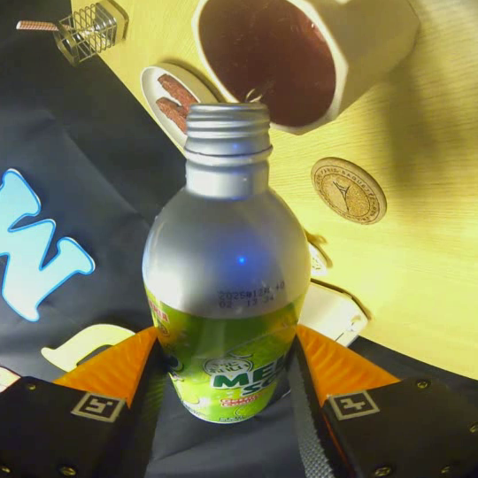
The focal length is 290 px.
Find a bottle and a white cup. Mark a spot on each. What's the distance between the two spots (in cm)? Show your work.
Bottle: pixel (225, 262), depth ~ 8.4 cm
White cup: pixel (366, 26), depth ~ 9.4 cm
Gap across the image ~ 13.2 cm
Depth gap = 9.4 - 8.4 = 1.0 cm
Distance = sqrt(gap across the image**2 + depth gap**2) = sqrt(13.2**2 + 1.0**2) = 13.2 cm
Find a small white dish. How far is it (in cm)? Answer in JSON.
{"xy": [158, 70], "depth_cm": 38.0}
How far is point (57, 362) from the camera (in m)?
0.63
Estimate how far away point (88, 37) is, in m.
0.34
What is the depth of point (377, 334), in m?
0.54
